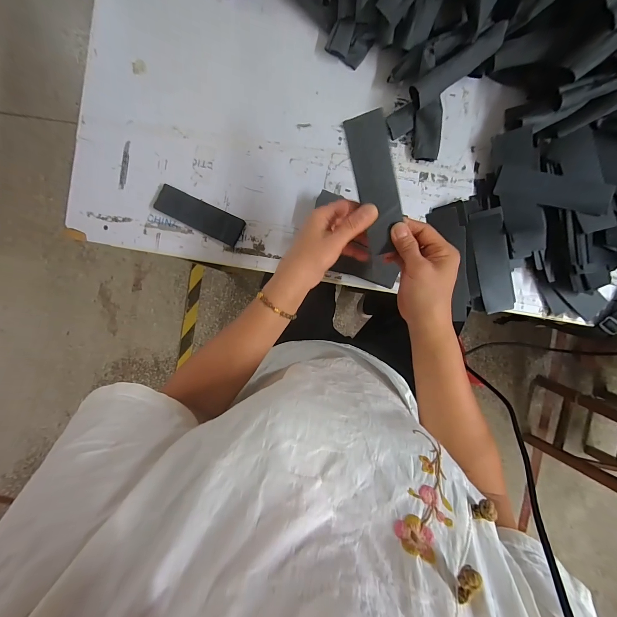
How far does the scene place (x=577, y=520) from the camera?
1221 millimetres

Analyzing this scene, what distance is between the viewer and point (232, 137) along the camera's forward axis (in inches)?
18.54

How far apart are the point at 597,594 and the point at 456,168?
192.8 centimetres

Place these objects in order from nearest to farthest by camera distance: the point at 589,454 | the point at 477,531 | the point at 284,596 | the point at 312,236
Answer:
the point at 284,596, the point at 477,531, the point at 312,236, the point at 589,454

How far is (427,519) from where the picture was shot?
0.652ft

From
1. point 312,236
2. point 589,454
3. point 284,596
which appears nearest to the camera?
point 284,596

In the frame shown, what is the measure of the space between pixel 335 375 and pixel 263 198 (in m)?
0.31

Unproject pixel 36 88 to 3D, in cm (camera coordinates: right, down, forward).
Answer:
(-125.5, -101.5, 131.5)

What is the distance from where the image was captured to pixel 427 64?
40.9 cm

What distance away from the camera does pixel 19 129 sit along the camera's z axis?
1.23m

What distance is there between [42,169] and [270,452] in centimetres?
171.2

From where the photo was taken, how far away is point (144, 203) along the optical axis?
1.579 feet

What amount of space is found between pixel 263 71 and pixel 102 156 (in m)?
0.30

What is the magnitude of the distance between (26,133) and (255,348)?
166.0cm

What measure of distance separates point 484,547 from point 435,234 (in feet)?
0.92

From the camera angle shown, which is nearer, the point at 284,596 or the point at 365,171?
the point at 284,596

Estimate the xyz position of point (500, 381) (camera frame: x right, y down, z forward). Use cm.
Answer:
(82.8, 31.4, 122.7)

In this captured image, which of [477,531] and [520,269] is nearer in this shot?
[477,531]

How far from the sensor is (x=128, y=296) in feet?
4.27

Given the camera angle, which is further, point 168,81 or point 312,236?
point 168,81

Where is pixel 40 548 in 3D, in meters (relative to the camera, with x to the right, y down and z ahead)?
(-0.148, 0.133, 0.157)

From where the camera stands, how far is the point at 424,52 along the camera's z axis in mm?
402

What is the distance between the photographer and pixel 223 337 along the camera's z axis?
351 millimetres
